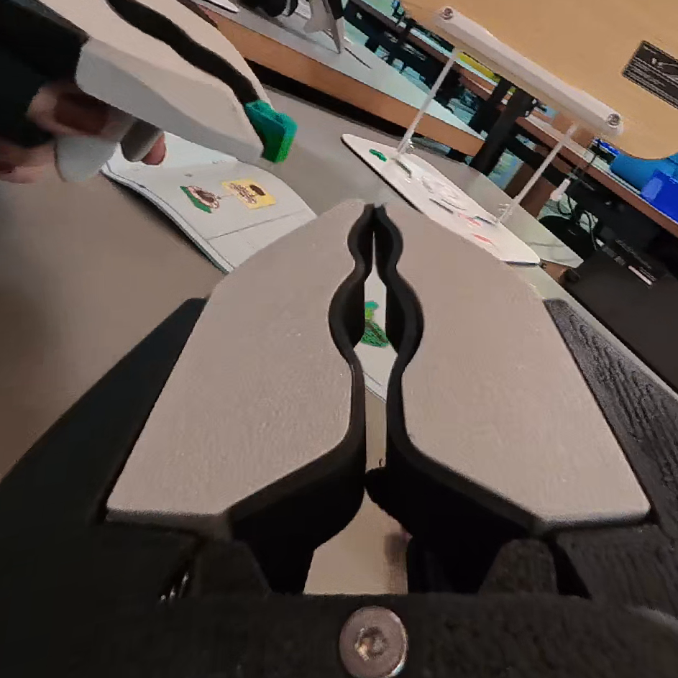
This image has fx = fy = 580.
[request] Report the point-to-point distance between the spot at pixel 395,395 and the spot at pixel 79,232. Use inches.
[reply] roughly 8.8 in
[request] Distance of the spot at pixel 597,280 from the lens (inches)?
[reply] roughly 26.6 in
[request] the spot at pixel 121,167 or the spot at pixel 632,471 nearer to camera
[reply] the spot at pixel 632,471
